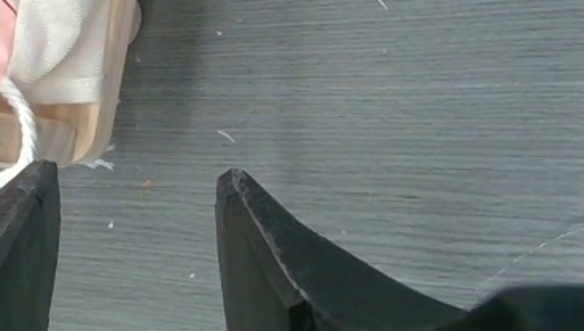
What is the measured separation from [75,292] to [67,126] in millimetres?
146

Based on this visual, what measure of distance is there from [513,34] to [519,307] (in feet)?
0.960

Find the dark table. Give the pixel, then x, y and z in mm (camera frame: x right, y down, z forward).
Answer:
(470, 26), at (75, -61, 316)

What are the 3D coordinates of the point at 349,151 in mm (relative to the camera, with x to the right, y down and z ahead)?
(24, -7, 326)

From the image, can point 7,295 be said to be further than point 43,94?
No

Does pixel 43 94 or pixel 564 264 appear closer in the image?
pixel 43 94

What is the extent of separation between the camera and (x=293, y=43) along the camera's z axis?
330mm

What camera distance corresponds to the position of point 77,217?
35.3cm

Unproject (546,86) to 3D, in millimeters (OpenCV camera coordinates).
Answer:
(103, -34, 311)

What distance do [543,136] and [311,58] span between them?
102mm

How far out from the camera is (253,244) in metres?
0.101

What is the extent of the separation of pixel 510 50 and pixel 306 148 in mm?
96

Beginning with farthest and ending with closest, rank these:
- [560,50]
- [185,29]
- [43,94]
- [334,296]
[185,29] → [560,50] → [43,94] → [334,296]

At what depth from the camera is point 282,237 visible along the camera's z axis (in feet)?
0.342

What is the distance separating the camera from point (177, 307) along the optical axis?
1.126 feet

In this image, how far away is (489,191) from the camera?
12.45 inches

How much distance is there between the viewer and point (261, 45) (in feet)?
1.092

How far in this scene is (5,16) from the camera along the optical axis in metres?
0.204
